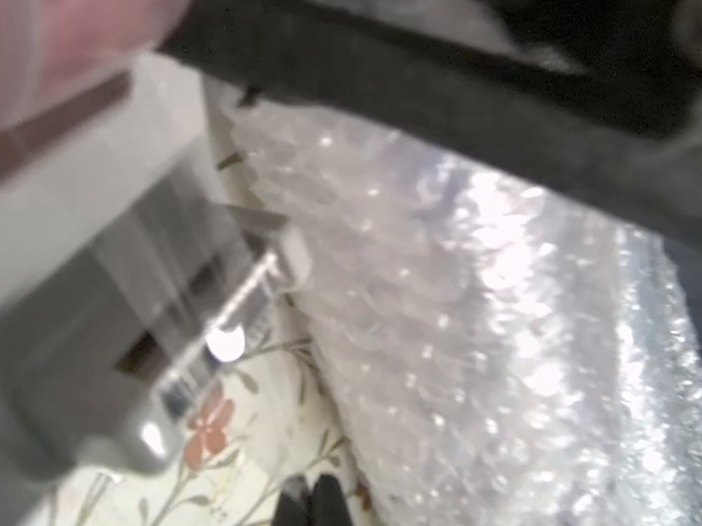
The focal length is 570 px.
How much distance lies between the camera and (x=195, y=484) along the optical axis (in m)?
0.13

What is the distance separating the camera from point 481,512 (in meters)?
0.14

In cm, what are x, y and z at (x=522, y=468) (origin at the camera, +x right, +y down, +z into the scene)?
(3.6, 4.1, 13.4)

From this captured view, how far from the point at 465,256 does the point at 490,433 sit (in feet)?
0.15

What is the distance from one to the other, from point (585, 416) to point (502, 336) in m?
0.04

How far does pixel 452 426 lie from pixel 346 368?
25mm

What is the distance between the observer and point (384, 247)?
0.10 metres

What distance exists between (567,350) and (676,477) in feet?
0.45

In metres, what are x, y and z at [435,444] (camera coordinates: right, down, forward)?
(0.018, 0.036, 0.133)

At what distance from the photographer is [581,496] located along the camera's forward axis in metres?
0.14

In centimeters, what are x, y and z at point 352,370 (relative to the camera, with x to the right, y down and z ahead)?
(0.0, 2.2, 13.3)

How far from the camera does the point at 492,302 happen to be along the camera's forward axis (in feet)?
0.35

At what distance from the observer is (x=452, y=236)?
0.322ft

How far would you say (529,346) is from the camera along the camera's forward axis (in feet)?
0.37

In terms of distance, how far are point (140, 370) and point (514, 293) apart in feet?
0.22

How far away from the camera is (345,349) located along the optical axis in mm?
130

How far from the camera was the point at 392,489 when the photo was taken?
15.2 cm
